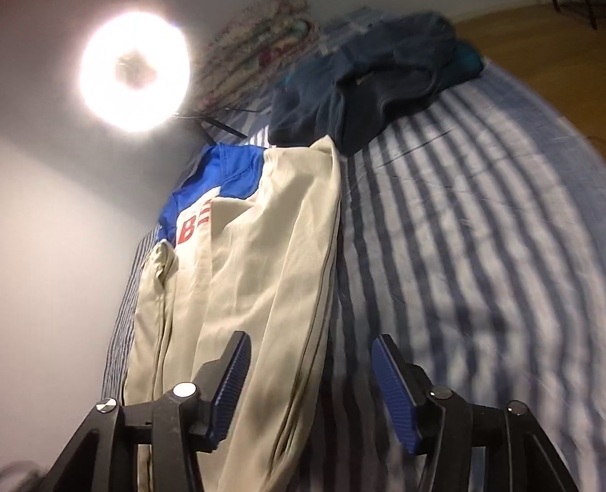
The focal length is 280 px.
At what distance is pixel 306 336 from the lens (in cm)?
19.5

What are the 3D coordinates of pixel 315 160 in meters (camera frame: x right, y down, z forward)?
(0.014, -0.099, 0.314)

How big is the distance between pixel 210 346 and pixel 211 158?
46.3cm

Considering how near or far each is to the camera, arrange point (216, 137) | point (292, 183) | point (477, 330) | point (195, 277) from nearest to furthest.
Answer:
1. point (477, 330)
2. point (292, 183)
3. point (195, 277)
4. point (216, 137)

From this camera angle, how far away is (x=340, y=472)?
0.14 meters

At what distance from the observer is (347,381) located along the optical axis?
0.18m

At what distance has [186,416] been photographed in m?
0.06

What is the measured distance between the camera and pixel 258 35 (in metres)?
0.87

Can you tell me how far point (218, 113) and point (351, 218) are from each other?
44.05 inches

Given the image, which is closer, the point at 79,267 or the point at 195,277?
the point at 195,277

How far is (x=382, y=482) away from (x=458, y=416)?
12.1 cm

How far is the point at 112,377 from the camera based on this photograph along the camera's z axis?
0.49 metres

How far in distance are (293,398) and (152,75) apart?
66.5 centimetres

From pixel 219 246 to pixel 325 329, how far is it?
23.8 cm

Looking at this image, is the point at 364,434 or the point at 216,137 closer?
the point at 364,434

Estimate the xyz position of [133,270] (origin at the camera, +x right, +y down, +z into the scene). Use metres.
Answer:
(-0.504, 0.067, 0.720)

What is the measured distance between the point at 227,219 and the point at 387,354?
0.34 meters

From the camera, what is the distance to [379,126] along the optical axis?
0.967 feet

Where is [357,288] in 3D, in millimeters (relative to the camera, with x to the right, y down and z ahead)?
(44, 33, 220)

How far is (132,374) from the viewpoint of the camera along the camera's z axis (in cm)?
37.1

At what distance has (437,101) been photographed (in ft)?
0.88

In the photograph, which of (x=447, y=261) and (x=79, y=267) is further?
(x=79, y=267)

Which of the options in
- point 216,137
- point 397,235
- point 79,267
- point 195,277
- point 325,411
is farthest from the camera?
point 216,137
